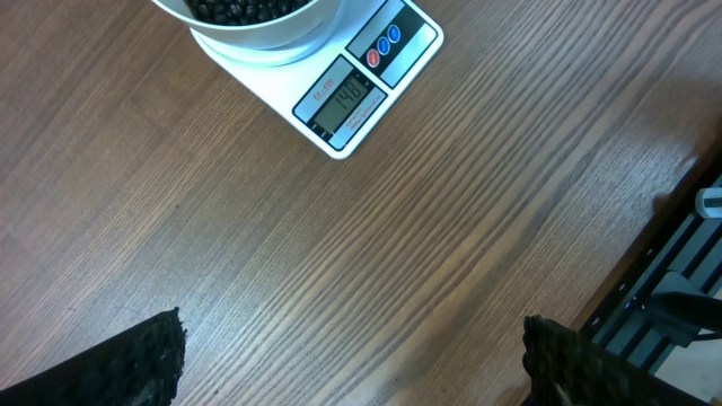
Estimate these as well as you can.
Comparing pixel column 454, row 336 with pixel column 89, row 382, the nearer to the camera is pixel column 89, row 382.
Pixel column 51, row 351 appears at a camera distance of 32.1 centimeters.
The distance from the camera to pixel column 254, row 259 is 32.8 centimeters.
